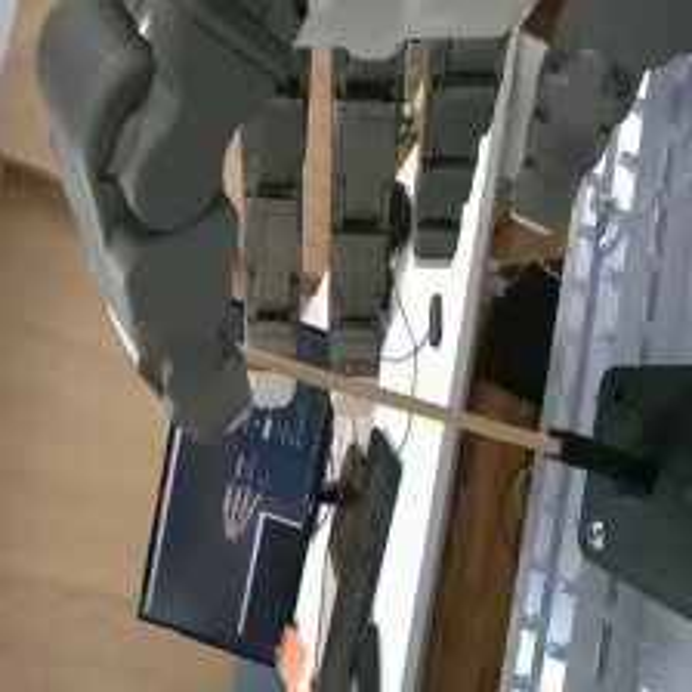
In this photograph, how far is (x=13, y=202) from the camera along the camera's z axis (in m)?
2.307

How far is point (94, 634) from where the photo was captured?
91.96 inches

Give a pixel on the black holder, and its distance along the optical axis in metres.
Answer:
[600,458], 0.168 metres

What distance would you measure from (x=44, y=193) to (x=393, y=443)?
2.527 m

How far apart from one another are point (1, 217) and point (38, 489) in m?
1.144

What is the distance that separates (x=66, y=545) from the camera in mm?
2333

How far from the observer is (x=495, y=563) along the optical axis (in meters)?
1.523

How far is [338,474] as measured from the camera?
107.0cm

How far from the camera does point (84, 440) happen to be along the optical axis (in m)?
2.372

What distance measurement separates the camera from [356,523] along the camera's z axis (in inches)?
30.85

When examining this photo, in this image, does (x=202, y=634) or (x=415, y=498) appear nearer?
(x=415, y=498)

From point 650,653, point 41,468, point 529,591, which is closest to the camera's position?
point 650,653

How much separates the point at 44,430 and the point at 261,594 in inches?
83.03

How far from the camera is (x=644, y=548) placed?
6.61 inches

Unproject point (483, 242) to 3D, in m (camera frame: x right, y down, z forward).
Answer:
(0.177, -0.102, 0.562)

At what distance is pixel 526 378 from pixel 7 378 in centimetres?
269.0

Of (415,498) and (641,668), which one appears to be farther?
(415,498)

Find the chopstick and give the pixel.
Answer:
(409, 403)

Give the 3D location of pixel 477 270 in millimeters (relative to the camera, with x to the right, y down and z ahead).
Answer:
(167, -74, 559)
